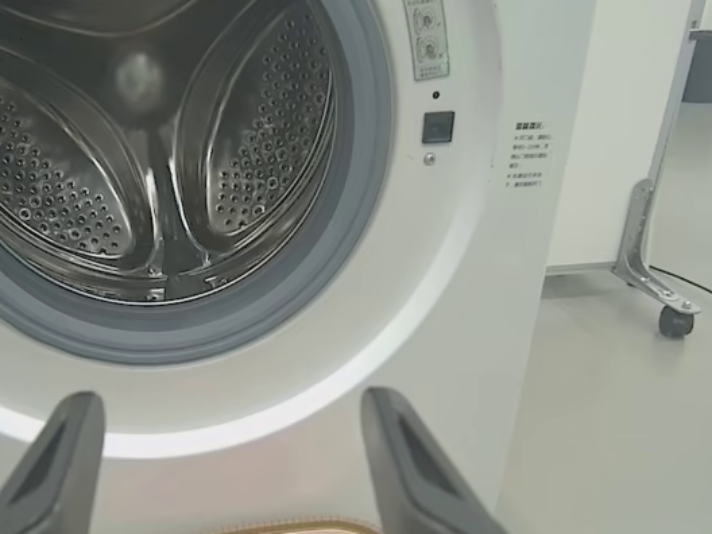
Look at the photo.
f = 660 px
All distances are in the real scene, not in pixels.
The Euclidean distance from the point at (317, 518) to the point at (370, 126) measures 330 millimeters.
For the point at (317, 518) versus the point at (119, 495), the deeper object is the point at (317, 518).
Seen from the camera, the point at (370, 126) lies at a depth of 438 millimeters.
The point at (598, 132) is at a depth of 1209 millimeters.
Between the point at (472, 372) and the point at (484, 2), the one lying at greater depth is the point at (472, 372).
